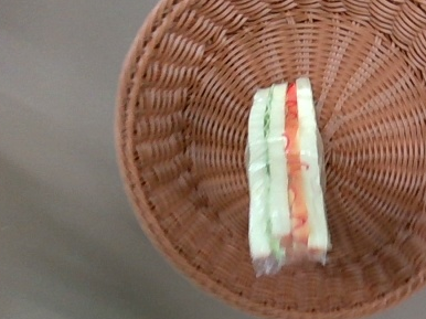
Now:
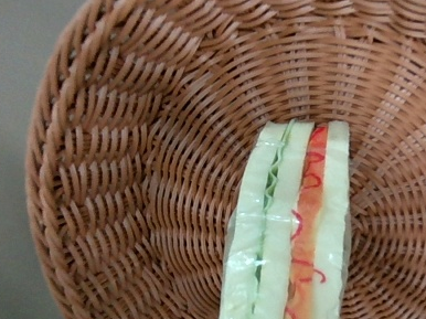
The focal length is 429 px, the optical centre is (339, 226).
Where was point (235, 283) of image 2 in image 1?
[255, 177]
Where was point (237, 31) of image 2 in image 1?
[226, 35]
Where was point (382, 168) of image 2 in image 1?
[339, 103]
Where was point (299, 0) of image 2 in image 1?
[260, 6]
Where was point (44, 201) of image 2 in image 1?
[130, 168]
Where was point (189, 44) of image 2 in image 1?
[198, 51]
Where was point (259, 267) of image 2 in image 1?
[268, 167]
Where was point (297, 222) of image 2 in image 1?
[286, 139]
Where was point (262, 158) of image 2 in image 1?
[258, 110]
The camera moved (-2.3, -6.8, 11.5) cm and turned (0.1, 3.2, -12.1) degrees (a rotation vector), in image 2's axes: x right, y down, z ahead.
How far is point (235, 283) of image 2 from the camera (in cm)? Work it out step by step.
Same point in image 1: (255, 177)
Lens distortion: small
With the camera's turn undone = (255, 177) rotated by (-0.1, -3.2, 12.1) degrees = (242, 158)
Shift in y = 158 - 283 = -125 px
Pixels from centre = 158 - 226 = -68 px
Depth = (focal length · move down - pixels from centre · move ahead) / shift = (429 · (-6.8) - (-68) · 11.5) / (-125) = (-2917.2 - (-782)) / (-125) = -2135.2 / (-125) = 17.1 cm
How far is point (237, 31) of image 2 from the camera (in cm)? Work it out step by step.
Same point in image 1: (226, 35)
Lens distortion: small
With the camera's turn undone = (226, 35) rotated by (-0.1, -3.2, 12.1) degrees = (244, 11)
Shift in y = 11 - 31 = -20 px
Pixels from centre = 11 - 226 = -215 px
Depth = (focal length · move down - pixels from centre · move ahead) / shift = (429 · (-6.8) - (-215) · 11.5) / (-20) = (-2917.2 - (-2472.5)) / (-20) = -444.7 / (-20) = 22.2 cm
